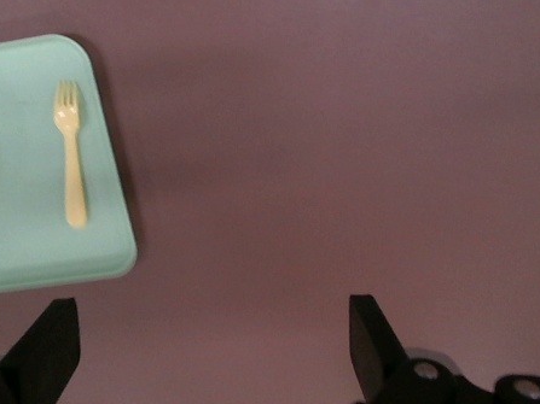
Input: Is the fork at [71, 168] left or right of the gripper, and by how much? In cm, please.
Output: Left: 16.7 centimetres.
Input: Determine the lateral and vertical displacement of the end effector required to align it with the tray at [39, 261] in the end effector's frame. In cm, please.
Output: Left: 21.8 centimetres / down: 12.2 centimetres.
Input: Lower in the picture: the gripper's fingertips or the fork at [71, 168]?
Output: The gripper's fingertips.
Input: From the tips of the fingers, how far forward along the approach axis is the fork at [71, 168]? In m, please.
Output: 0.323 metres.
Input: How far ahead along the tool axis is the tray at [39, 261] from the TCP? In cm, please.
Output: 34.9 centimetres.
